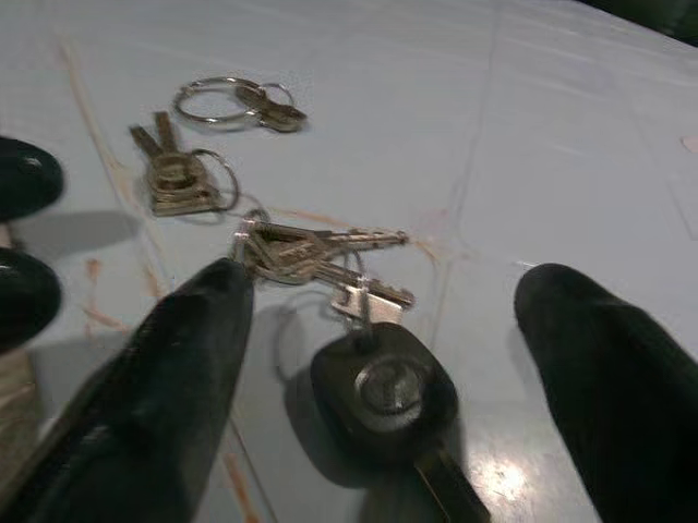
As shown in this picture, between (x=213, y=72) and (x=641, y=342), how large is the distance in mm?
222

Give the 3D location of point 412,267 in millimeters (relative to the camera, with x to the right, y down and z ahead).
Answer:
(21, 4, 149)

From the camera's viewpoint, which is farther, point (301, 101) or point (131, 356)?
point (301, 101)

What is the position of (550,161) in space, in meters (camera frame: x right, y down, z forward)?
(0.104, -0.050, 0.229)

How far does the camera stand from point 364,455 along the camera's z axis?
0.10 metres

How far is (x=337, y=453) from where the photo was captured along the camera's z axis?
0.10 metres

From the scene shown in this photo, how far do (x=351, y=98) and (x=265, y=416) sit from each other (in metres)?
0.18

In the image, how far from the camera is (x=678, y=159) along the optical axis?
10.57 inches

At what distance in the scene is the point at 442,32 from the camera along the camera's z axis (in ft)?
1.22

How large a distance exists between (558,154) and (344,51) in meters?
0.15

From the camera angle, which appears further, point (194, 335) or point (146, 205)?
point (146, 205)

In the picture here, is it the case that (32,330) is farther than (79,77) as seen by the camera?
No

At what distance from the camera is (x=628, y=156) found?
256mm

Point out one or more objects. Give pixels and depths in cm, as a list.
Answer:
- black-headed key (385, 391): 10.3 cm

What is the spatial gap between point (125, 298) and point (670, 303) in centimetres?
18.5

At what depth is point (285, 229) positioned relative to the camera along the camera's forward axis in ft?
0.47

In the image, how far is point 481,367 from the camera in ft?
0.41

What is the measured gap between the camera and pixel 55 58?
0.670 ft
